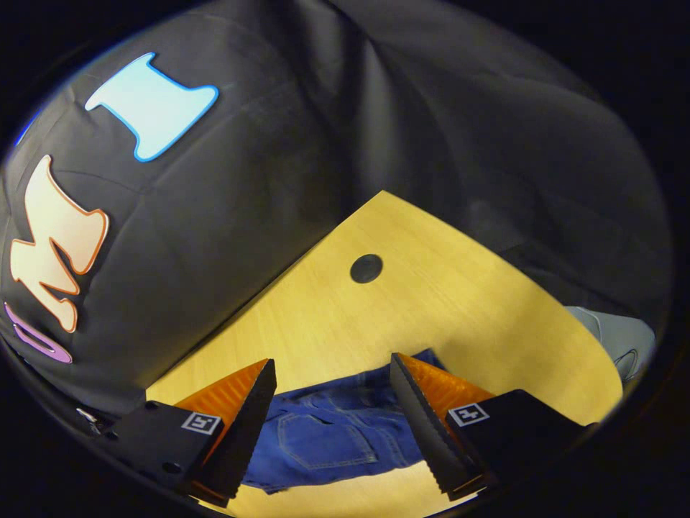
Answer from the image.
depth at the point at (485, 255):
272 millimeters
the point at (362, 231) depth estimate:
433 millimeters
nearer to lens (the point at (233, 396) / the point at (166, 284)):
the point at (233, 396)
